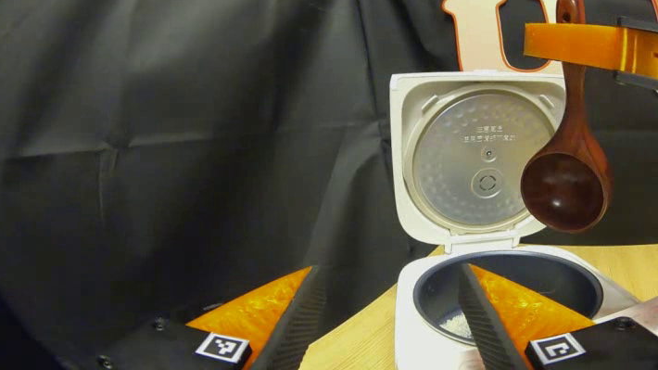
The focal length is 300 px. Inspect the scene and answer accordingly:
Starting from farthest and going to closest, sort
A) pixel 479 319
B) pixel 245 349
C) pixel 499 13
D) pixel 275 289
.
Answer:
pixel 499 13 > pixel 275 289 > pixel 479 319 > pixel 245 349

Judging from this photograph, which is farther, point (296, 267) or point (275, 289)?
point (296, 267)

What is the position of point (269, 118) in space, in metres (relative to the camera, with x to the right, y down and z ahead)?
(-0.136, -0.161, 0.628)

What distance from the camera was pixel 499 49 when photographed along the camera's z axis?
0.482 m

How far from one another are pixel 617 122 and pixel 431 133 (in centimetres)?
41.4

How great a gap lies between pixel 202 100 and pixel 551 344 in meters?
0.621

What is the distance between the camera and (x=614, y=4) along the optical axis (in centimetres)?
24.0

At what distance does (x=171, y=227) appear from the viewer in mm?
516

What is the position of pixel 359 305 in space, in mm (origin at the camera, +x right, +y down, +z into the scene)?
(64, 369, 735)

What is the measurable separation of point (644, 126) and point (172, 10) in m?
0.992

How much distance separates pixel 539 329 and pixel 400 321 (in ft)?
0.593

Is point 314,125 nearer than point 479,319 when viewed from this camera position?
No

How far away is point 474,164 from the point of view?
1.053ft

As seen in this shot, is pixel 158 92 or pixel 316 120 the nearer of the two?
pixel 158 92

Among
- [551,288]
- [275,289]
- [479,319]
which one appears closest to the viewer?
[479,319]

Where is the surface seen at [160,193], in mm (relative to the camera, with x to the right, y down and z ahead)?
(-320, 29, 497)

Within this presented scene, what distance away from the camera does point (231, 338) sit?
89 mm

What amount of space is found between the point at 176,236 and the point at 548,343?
59.2 centimetres

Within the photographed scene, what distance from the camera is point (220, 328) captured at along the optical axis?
0.097 metres

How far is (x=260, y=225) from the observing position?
63.1 cm

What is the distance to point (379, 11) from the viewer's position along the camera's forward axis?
2.383ft

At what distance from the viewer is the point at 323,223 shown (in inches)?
27.83

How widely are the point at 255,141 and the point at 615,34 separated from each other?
0.616 meters
